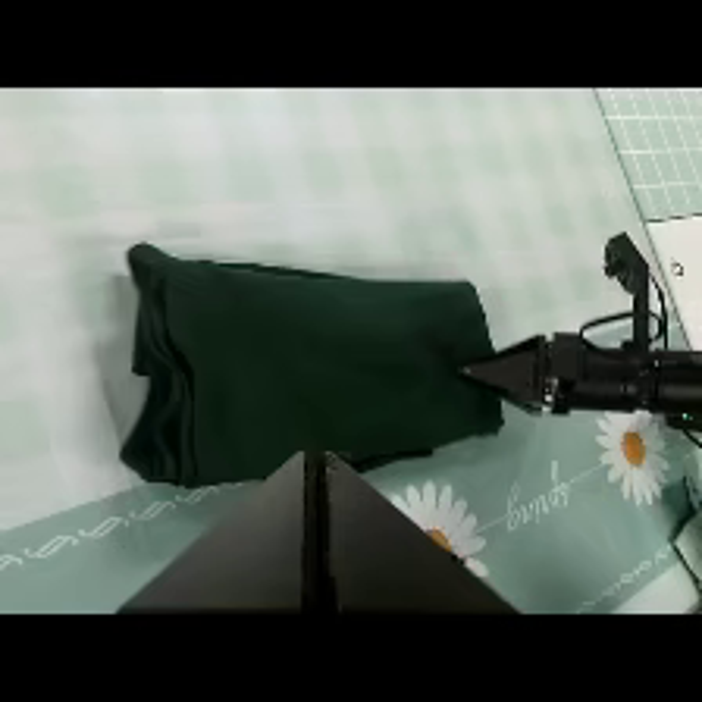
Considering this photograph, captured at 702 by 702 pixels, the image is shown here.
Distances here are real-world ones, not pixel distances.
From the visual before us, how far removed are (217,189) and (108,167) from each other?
8.9 centimetres

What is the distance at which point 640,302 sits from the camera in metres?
0.57

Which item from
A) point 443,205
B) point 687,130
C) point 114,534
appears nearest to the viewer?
point 114,534

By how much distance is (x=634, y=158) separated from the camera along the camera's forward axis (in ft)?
3.16

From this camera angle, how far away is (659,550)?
80.5 centimetres

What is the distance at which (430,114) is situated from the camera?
0.77 m

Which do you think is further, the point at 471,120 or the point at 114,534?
the point at 471,120

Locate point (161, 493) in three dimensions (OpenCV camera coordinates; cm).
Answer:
(-11.4, 9.0, 51.8)

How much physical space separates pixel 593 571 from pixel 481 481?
166 millimetres

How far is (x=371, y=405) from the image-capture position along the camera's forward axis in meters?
0.61

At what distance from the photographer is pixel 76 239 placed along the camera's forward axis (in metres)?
0.53

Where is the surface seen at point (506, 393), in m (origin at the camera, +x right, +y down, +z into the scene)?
(0.147, 0.025, 0.615)

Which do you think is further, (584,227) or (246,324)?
(584,227)

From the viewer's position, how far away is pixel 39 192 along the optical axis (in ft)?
1.71

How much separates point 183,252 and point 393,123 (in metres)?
0.28

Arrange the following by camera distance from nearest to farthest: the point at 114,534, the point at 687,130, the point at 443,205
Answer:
the point at 114,534 < the point at 443,205 < the point at 687,130

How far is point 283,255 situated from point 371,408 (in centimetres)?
14.6

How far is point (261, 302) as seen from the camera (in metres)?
0.57

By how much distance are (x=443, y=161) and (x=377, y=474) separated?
0.34 meters

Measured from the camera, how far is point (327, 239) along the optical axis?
655 millimetres

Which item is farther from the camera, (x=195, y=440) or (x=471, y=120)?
(x=471, y=120)

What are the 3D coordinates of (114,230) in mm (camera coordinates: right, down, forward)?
(-154, -96, 546)

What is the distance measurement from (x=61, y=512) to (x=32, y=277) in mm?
158
